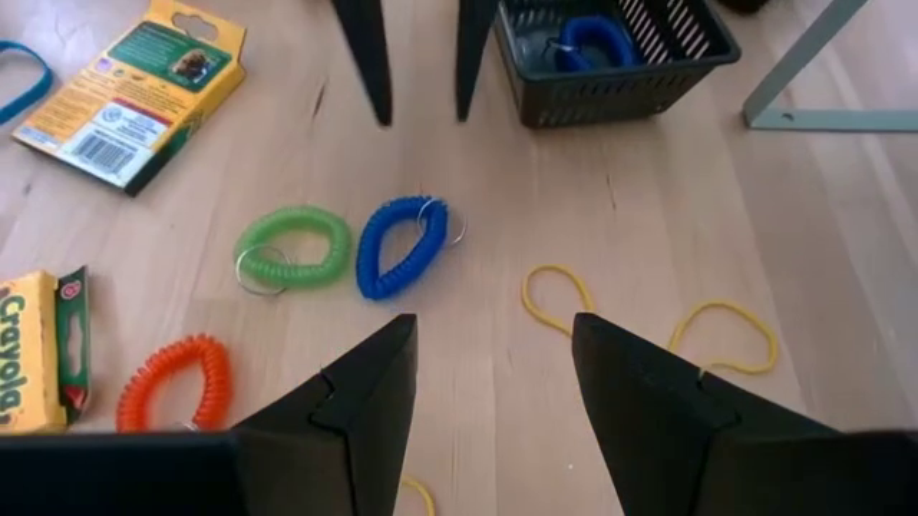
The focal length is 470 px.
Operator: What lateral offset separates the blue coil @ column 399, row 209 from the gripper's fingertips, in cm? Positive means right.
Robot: -3.9
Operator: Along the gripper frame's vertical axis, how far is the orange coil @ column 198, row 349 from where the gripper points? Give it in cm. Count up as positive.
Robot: -5.2
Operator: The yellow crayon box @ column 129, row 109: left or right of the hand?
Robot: left
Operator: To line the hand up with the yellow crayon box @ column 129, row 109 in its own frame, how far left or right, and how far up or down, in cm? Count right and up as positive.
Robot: (-18.5, 4.1)
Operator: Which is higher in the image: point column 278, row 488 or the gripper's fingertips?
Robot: the gripper's fingertips
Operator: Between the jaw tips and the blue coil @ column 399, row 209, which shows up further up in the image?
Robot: the blue coil @ column 399, row 209
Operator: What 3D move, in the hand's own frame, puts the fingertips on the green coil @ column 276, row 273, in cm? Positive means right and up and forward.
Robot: (-9.5, -2.9, 10.4)
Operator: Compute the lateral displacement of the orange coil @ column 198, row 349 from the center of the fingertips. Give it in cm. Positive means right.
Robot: -12.1
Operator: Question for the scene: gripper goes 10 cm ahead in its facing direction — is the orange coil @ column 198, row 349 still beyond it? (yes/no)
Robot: no
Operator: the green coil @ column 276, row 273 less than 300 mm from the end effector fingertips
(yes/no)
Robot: yes
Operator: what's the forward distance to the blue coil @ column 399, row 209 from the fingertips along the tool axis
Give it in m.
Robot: 0.129
